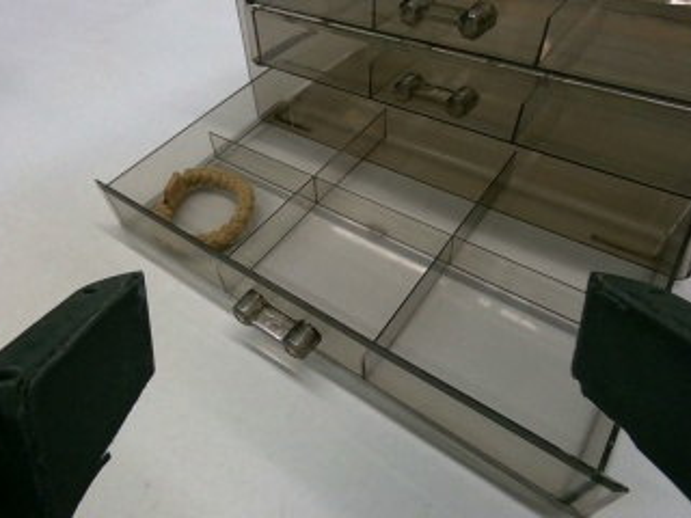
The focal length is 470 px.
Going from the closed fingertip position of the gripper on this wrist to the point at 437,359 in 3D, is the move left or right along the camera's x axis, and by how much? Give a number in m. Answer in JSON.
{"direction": "right", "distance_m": 0.032}

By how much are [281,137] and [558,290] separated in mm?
171

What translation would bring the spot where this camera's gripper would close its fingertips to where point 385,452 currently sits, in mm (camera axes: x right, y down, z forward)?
(11, 58, 44)

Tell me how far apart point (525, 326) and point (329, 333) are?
80 millimetres

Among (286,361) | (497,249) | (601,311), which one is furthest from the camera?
(497,249)

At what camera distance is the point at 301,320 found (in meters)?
0.170

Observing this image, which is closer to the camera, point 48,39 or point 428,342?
point 428,342

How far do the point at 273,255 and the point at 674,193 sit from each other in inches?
6.32

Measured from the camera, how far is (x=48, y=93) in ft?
1.086

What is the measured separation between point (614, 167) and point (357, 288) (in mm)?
110

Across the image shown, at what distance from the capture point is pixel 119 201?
0.682 ft

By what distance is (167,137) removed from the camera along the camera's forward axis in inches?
11.21

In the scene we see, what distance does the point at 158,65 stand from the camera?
13.73 inches

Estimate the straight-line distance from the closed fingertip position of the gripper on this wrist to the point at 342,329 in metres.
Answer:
0.046

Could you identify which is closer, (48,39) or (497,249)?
(497,249)

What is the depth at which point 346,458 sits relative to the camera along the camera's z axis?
0.511 feet

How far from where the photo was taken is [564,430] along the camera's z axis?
0.525 feet

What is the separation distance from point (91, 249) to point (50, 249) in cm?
2.2

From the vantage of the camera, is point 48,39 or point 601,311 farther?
point 48,39

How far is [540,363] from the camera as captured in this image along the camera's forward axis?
0.579ft

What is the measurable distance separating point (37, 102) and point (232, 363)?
274 mm

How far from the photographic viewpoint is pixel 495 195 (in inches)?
8.73

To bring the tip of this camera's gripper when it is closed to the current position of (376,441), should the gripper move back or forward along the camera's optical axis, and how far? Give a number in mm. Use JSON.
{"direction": "forward", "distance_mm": 47}

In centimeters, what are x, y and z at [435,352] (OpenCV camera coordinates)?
(3.4, 3.6, 18.1)

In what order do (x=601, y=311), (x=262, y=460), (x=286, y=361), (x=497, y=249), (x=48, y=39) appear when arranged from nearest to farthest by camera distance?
(x=601, y=311), (x=262, y=460), (x=286, y=361), (x=497, y=249), (x=48, y=39)

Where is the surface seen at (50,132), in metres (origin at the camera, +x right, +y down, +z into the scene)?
(-0.193, -0.083, 0.295)

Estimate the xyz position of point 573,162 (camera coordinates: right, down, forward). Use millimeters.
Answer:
(91, -39, 193)
